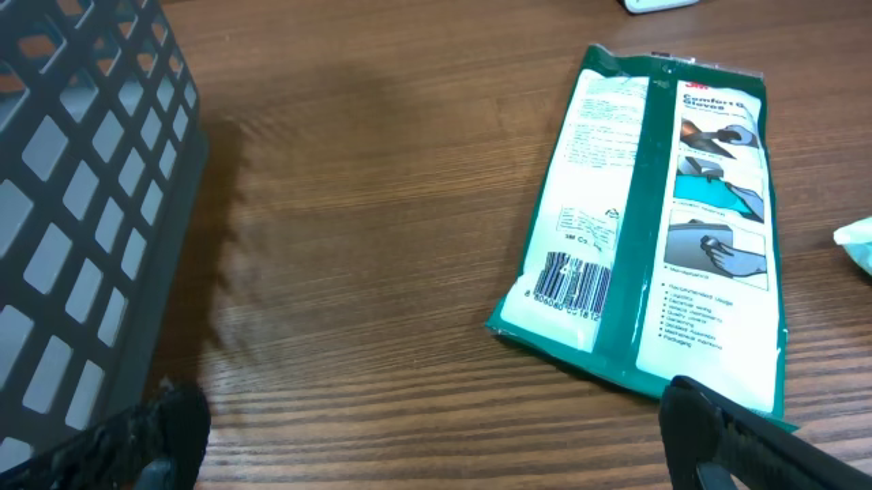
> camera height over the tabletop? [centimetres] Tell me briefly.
It's 22.1 cm up.
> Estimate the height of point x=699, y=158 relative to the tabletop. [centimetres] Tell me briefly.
It's 1.9 cm up.
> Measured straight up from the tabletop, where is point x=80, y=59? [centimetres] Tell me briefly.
It's 13.0 cm up.
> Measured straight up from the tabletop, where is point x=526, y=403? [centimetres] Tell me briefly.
It's 0.0 cm up.
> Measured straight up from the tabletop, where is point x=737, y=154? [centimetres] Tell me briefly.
Its height is 1.8 cm.
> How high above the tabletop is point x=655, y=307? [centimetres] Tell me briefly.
Its height is 1.6 cm.
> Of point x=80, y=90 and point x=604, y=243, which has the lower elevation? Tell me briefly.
Point x=604, y=243 is lower.
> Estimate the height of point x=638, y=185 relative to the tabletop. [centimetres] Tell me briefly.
Its height is 1.9 cm.
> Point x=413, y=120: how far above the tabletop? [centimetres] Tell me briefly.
It's 0.0 cm up.
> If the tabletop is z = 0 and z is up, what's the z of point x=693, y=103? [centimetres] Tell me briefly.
Its height is 1.8 cm.
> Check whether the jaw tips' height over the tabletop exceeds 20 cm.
No.
